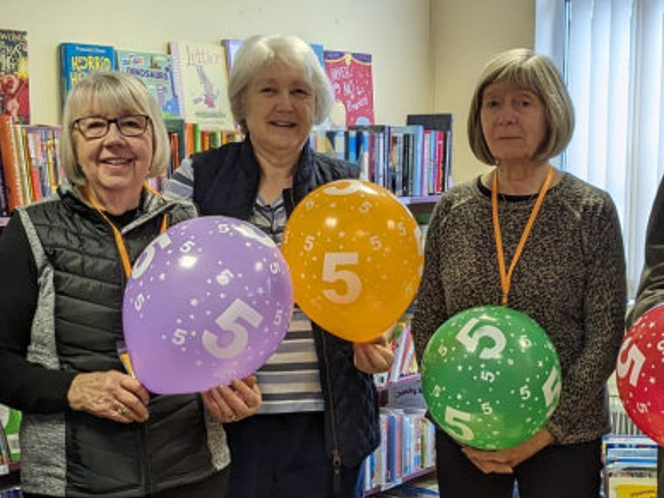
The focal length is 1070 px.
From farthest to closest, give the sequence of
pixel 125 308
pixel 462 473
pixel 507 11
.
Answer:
pixel 507 11, pixel 462 473, pixel 125 308

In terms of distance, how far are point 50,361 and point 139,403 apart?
0.67 feet

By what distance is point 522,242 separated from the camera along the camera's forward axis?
223 centimetres

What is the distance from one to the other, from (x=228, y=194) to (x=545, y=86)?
2.31 ft

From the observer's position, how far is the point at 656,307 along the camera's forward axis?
1904 mm

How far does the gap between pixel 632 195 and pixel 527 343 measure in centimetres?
265

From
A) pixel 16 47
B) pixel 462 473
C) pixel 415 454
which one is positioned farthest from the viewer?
pixel 415 454

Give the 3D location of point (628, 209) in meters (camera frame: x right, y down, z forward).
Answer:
(1.25, -0.17, 4.50)

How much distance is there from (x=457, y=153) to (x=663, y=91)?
94 centimetres

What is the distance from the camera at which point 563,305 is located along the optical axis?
2.21m

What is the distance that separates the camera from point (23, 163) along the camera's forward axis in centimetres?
266

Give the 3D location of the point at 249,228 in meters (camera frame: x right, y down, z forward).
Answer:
(-0.15, -0.04, 1.93)

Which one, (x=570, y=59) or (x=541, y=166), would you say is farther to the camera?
(x=570, y=59)

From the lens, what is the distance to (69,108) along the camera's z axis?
6.68 ft

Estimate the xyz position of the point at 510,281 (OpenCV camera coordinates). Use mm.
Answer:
(376, 69, 2234)

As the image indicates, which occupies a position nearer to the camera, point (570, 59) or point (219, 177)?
point (219, 177)

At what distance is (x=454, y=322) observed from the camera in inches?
83.0

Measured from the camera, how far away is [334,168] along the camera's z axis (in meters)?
2.44

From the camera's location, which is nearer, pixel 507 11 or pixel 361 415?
pixel 361 415

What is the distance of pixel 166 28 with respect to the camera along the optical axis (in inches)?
137

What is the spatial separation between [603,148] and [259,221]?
2581mm

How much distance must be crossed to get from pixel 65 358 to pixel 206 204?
508 millimetres

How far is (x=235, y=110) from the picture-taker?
7.97 feet
